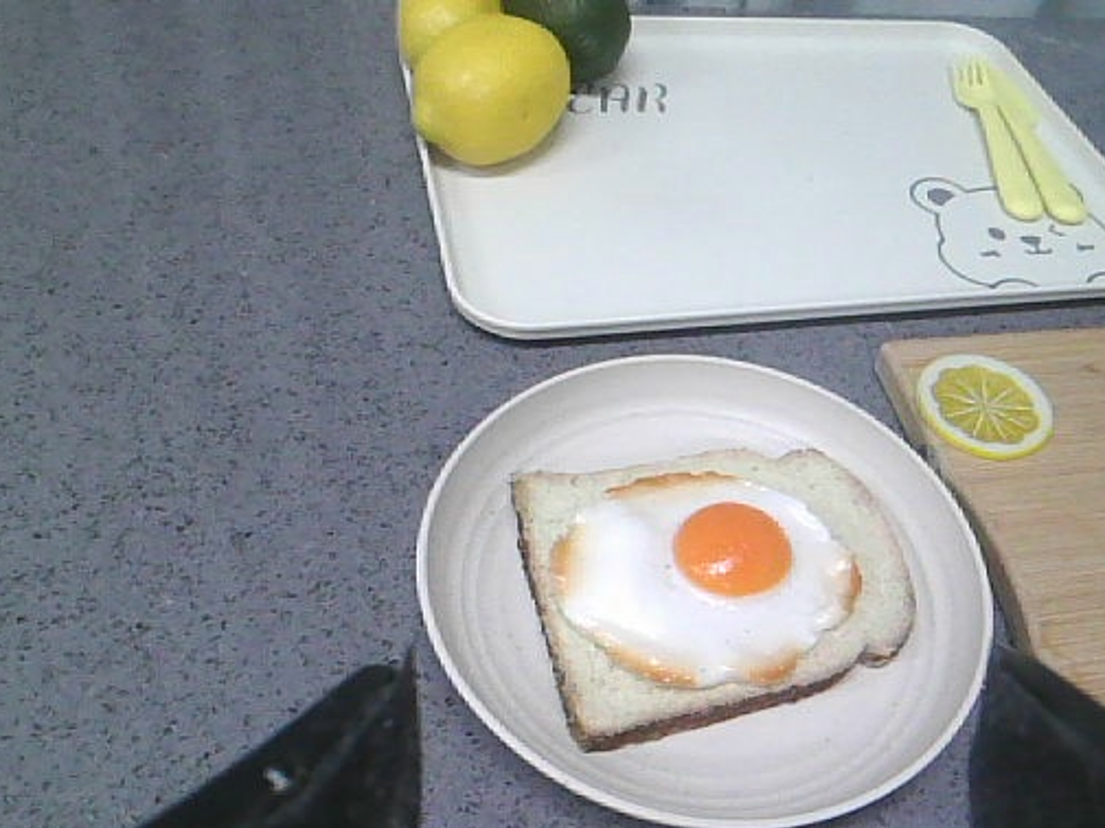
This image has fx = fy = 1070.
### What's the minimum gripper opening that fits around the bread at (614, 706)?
13.5cm

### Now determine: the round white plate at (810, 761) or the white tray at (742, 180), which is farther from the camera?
the white tray

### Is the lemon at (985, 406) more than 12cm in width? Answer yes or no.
no

